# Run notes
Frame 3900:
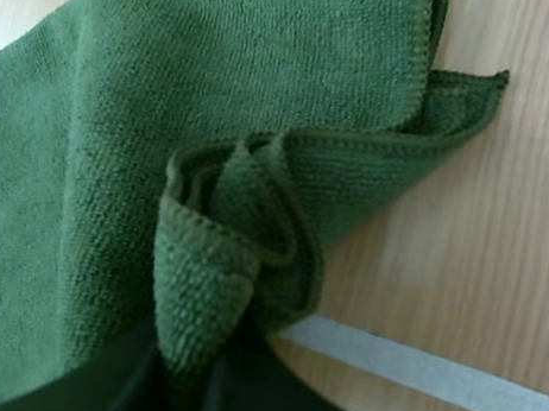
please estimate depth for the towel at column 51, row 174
20.2cm
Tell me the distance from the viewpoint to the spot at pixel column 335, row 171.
11.9cm
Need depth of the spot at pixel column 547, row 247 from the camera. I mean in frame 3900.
13.2cm
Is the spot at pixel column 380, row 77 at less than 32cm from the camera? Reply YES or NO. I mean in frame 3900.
YES
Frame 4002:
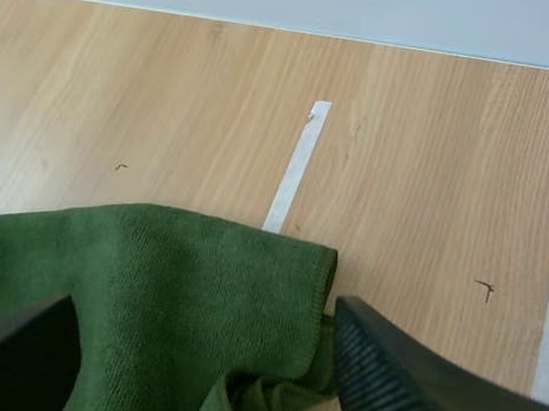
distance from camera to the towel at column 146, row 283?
28.4cm
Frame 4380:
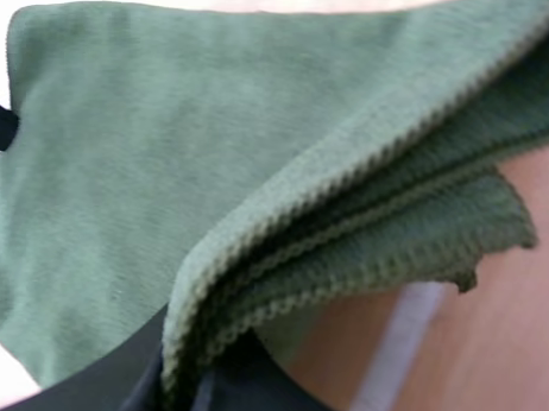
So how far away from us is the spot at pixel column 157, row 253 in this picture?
21.0cm
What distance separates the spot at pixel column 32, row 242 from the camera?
25.8cm
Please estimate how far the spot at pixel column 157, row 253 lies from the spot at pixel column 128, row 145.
6.3cm
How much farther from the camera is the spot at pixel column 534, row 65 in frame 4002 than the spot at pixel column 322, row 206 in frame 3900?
17.5cm
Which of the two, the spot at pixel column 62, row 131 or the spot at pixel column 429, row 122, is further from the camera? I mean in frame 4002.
the spot at pixel column 62, row 131
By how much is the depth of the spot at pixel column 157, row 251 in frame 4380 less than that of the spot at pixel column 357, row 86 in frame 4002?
11.2cm
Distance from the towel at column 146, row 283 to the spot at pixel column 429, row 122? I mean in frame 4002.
20.7cm
